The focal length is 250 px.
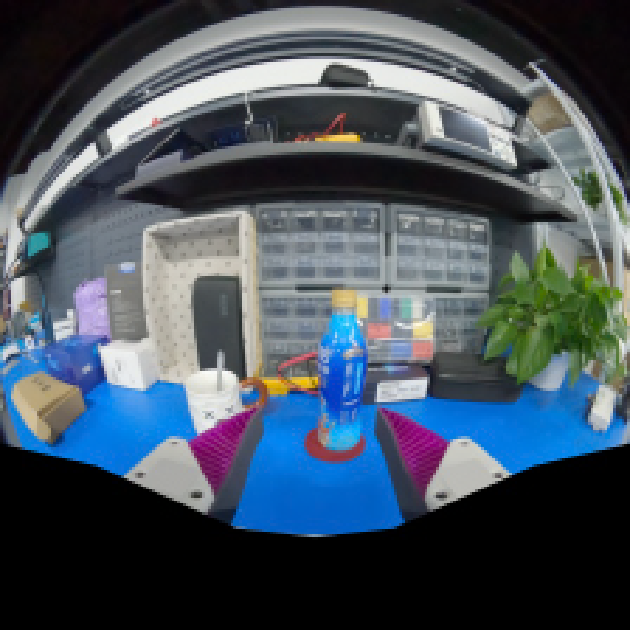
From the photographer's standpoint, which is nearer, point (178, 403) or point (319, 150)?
point (319, 150)

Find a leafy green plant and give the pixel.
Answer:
(558, 310)

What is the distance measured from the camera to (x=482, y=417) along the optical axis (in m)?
0.33

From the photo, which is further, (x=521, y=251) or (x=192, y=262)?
(x=521, y=251)

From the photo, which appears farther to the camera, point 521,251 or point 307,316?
point 521,251

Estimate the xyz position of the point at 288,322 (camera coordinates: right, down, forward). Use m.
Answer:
(-0.062, 0.018, 0.541)

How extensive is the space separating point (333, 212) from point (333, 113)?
0.990 feet

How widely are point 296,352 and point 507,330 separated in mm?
452

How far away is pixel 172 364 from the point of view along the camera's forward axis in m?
0.54

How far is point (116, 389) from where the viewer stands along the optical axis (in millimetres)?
412

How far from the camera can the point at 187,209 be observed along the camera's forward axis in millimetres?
647

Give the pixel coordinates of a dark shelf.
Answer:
(310, 164)

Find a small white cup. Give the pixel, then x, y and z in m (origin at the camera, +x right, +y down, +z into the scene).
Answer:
(212, 397), at (-0.132, 0.107, 0.279)

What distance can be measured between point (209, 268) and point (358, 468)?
479 millimetres

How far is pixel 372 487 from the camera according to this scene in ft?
0.77

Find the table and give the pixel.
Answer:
(113,428)

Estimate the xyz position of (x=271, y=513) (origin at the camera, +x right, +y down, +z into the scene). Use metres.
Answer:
(-0.050, 0.220, 0.199)

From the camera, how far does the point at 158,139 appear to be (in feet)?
1.47

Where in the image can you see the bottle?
[341,381]

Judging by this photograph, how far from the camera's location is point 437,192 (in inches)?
20.23

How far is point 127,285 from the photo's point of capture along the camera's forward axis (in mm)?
477

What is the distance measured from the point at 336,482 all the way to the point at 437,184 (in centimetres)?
58.3
